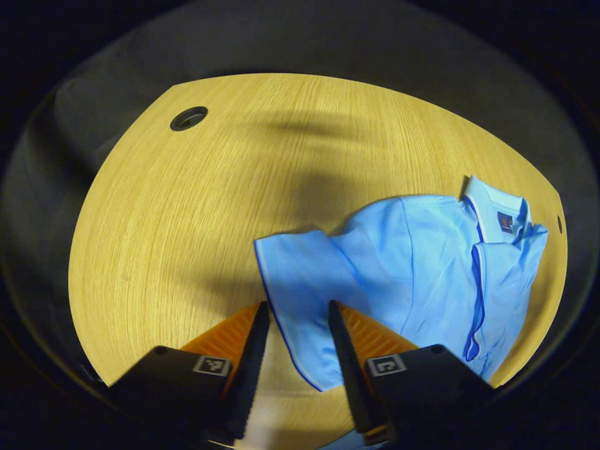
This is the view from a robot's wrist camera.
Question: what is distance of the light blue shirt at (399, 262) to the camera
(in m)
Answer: 0.151

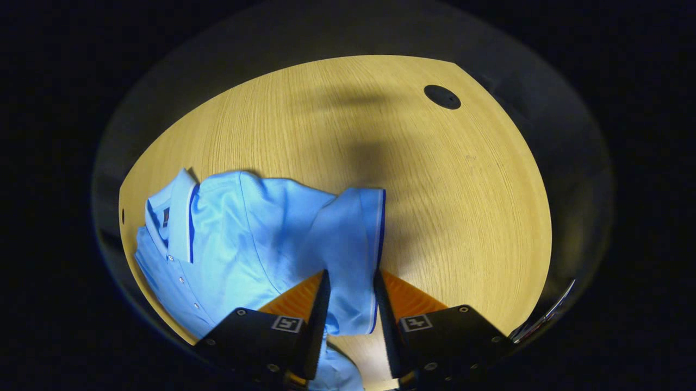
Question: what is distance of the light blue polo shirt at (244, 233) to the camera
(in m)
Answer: 0.158

